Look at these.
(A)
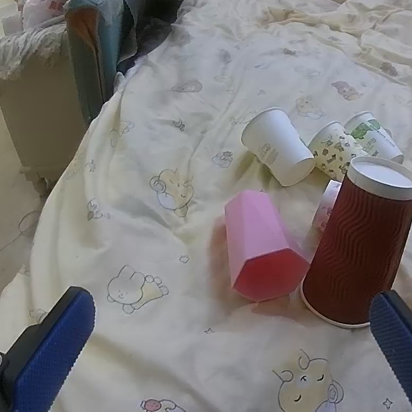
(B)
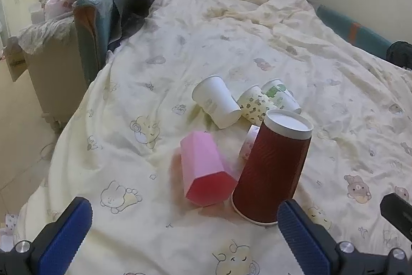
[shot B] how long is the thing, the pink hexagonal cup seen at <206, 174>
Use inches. 4.2 inches
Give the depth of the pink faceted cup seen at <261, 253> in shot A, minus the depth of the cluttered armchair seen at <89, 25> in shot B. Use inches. -9.6 inches
